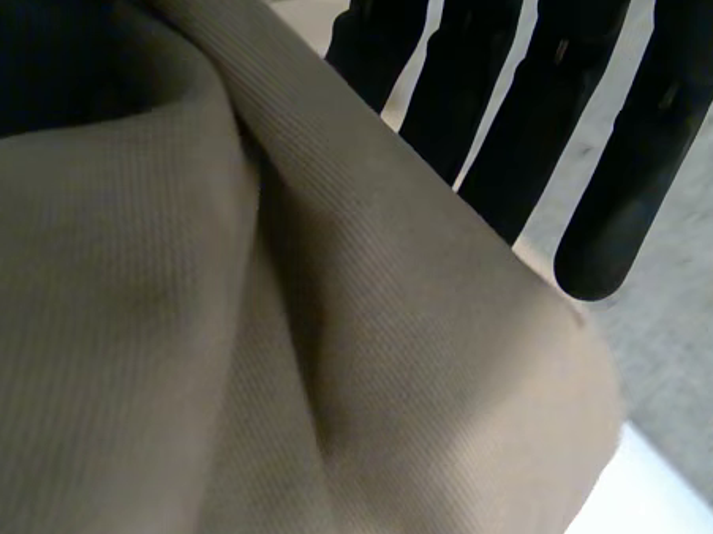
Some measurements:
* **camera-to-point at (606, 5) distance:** 114 millimetres
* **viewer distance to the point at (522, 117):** 128 millimetres
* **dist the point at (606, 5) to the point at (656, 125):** 24 millimetres
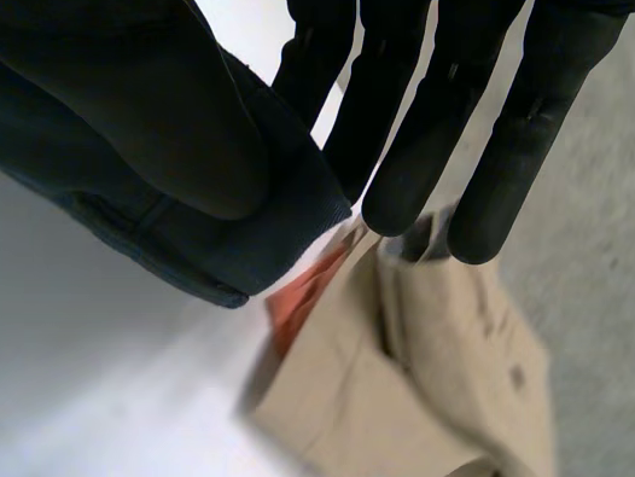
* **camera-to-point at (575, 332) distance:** 624 millimetres
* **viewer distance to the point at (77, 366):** 194 millimetres
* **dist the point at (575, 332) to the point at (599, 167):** 223 millimetres
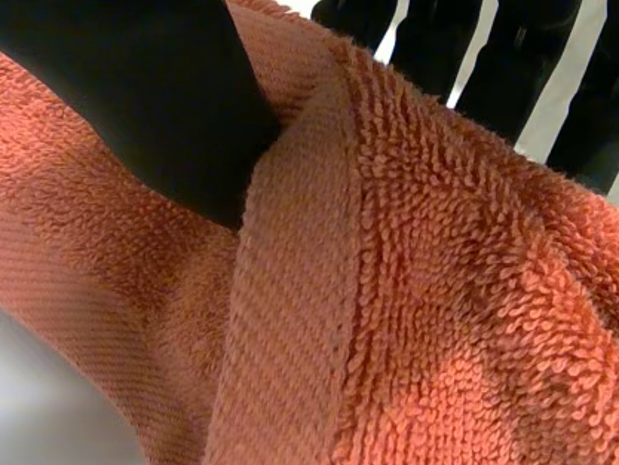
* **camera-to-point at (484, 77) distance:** 138 millimetres
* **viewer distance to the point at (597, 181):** 126 millimetres
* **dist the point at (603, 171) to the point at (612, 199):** 537 millimetres
